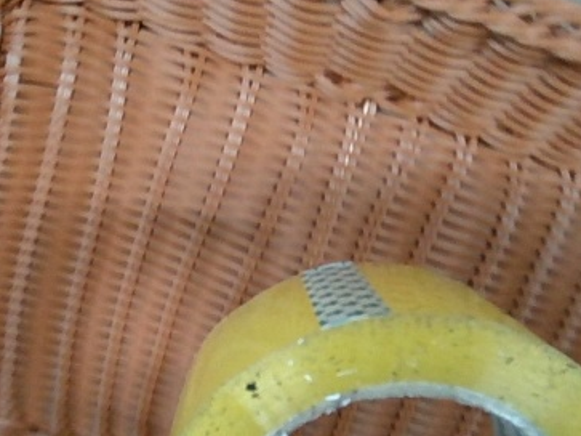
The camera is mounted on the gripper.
Distance of the spot at pixel <352, 210> from the lens?
25.0 centimeters
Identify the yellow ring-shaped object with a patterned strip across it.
A roll of tape
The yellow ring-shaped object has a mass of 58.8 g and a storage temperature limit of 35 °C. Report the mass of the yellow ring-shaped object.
58.8 g
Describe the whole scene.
A roll of yellowish tape is in the lower right, partly cut off by the edge of the photo. It has a pale strip with a dark pattern across it and small dark specks on its side. Behind it is an orange-brown woven surface, like that of a wicker basket, with a thicker braided band along the top.
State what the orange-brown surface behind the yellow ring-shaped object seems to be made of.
Woven wicker-like strands
